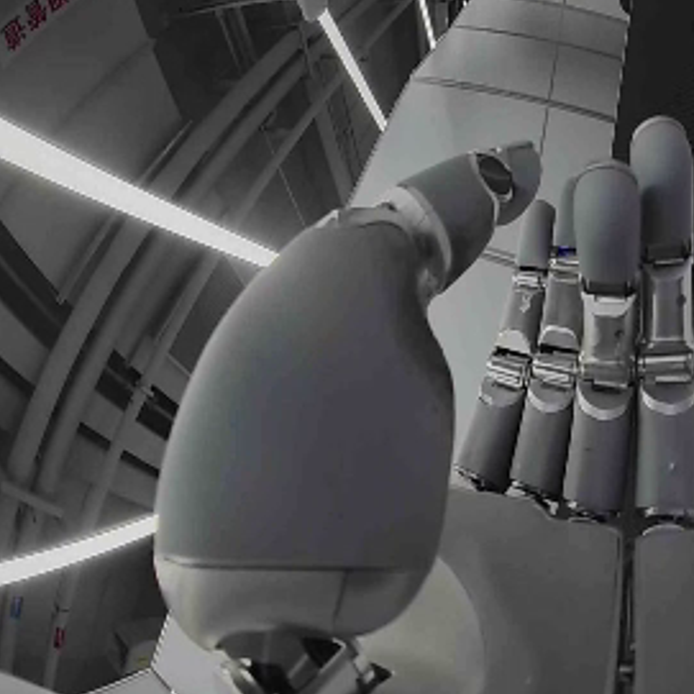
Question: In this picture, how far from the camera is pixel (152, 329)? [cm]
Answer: 198 cm

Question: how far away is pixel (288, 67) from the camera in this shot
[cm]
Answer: 210 cm

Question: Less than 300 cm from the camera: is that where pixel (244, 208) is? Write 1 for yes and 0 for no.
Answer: 1

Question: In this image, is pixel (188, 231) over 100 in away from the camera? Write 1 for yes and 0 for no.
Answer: 0

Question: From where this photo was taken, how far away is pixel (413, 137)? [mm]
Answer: 1544 mm

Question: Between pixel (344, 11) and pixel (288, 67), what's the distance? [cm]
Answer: 67 cm

